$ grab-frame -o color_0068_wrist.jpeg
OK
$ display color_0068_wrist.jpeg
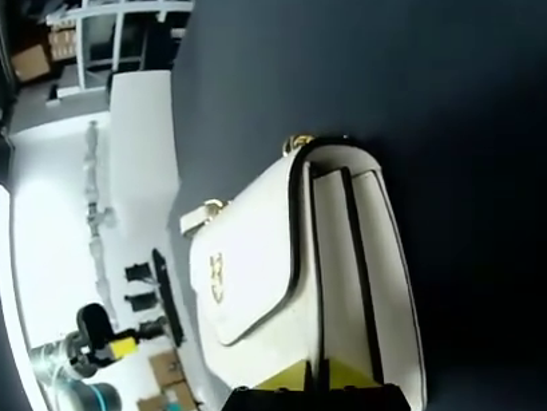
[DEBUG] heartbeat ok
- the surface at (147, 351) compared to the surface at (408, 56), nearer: the surface at (408, 56)
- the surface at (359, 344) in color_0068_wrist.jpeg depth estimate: 109 millimeters
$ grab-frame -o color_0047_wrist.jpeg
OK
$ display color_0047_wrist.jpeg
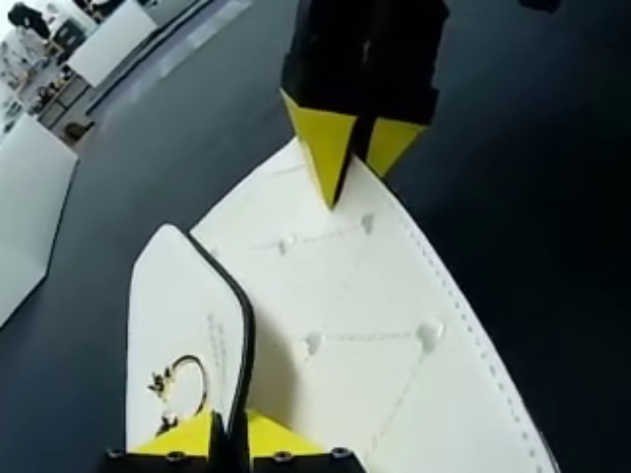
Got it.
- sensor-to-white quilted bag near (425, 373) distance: 106 millimeters
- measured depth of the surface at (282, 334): 143 millimeters
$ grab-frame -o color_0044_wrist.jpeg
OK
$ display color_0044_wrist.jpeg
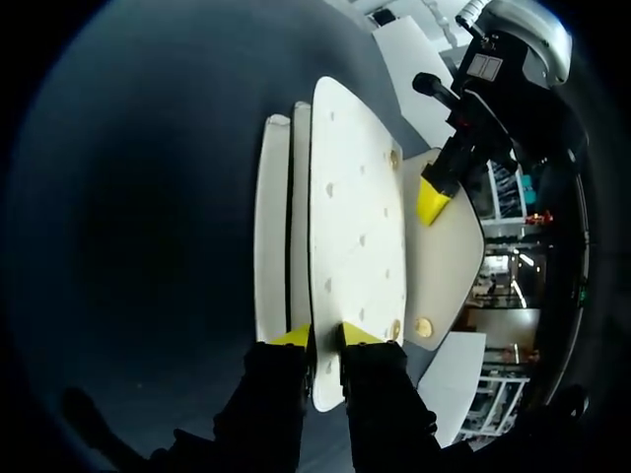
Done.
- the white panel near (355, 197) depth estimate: 130 millimeters
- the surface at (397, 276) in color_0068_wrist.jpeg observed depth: 115 millimeters
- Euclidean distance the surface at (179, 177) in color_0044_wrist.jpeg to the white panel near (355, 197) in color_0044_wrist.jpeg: 110 millimeters
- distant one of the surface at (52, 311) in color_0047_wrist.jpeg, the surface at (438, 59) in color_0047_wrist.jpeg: the surface at (52, 311) in color_0047_wrist.jpeg
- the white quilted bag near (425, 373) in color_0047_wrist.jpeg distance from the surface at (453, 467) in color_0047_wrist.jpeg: 27 millimeters
